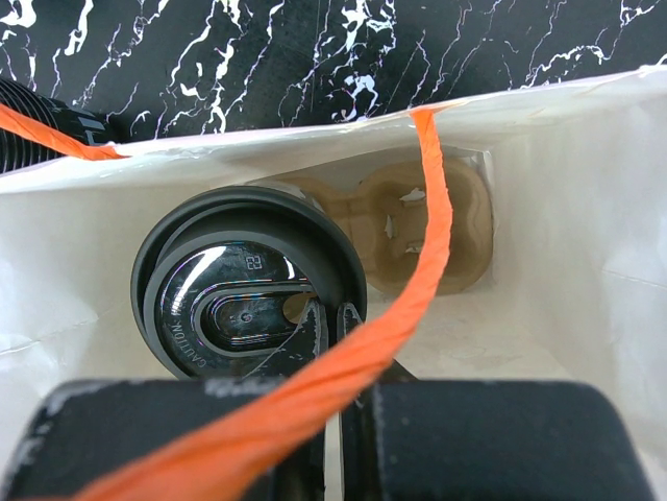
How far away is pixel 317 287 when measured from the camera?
0.139 meters

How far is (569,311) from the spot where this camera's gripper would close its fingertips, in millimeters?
110

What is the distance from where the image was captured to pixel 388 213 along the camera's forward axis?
336 mm

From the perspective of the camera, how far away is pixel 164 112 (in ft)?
1.182

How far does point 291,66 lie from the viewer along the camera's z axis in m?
0.342

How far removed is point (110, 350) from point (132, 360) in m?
0.015

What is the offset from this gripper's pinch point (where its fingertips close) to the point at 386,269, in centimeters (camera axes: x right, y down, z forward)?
(4.2, -0.7, 18.9)

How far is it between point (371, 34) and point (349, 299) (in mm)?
267

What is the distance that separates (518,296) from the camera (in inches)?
10.18

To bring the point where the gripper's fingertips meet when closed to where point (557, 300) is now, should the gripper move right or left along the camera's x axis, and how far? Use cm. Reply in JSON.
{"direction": "right", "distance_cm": 10.6}

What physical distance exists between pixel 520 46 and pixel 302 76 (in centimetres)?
17.7

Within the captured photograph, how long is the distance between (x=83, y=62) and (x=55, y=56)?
0.026m

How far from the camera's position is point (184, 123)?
1.183ft

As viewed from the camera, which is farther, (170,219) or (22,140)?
(22,140)

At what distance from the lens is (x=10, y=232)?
142 millimetres

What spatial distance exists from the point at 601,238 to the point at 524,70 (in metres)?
0.237

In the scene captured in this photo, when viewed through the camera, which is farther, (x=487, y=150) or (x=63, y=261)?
(x=487, y=150)

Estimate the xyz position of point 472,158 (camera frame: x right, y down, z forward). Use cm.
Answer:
(10.4, -7.4, 31.4)

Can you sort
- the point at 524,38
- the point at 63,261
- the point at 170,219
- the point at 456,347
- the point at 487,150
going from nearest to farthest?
1. the point at 170,219
2. the point at 63,261
3. the point at 456,347
4. the point at 487,150
5. the point at 524,38

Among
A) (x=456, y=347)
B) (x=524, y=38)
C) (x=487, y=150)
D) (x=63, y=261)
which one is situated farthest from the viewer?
(x=524, y=38)

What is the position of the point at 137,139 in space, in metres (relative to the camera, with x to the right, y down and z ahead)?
(-0.182, -0.105, 0.367)

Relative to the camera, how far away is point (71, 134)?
0.963 feet

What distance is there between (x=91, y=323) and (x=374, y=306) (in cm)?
21.3

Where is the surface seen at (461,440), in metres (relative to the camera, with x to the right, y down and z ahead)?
(0.010, 0.014, 0.031)

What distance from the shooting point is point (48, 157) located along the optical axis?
0.271 meters

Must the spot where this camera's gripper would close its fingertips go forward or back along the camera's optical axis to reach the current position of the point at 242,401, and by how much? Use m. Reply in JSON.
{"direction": "back", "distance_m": 0.116}
